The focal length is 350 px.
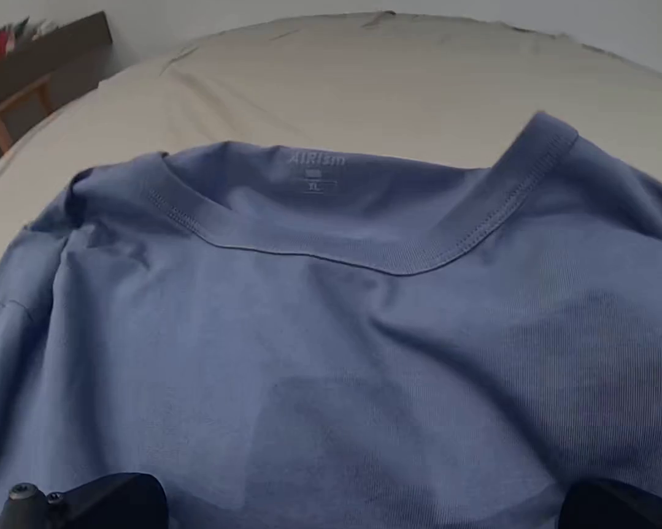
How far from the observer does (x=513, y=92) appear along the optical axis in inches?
11.18

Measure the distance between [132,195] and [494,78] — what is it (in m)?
0.359

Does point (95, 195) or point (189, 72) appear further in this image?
point (189, 72)

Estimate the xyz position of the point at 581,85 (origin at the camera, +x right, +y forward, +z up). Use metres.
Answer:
(0.308, 0.334, 0.243)

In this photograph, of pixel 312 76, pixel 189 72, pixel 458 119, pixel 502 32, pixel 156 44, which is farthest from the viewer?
pixel 156 44

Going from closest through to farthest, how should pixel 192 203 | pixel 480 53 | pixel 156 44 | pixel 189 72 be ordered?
1. pixel 192 203
2. pixel 480 53
3. pixel 189 72
4. pixel 156 44

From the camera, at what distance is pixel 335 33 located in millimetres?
603

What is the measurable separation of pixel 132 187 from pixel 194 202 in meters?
0.046

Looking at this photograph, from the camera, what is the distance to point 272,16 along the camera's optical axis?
0.880 metres

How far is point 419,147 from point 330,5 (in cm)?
93.4

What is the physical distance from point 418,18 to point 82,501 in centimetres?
107.1

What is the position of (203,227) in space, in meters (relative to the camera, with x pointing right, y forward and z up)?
(-0.072, 0.190, 0.022)

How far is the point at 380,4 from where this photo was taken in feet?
2.646

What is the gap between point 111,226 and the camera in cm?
20.4

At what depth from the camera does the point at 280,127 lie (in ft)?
0.766

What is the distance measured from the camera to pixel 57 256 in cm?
18.9

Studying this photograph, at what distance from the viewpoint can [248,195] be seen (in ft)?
0.639

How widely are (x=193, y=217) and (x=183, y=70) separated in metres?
0.481

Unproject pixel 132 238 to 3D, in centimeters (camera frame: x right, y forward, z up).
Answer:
(-12.5, 20.0, 1.9)

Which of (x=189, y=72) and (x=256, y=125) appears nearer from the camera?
(x=256, y=125)

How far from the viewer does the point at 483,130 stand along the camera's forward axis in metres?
0.211

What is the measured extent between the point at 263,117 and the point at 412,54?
0.912 feet
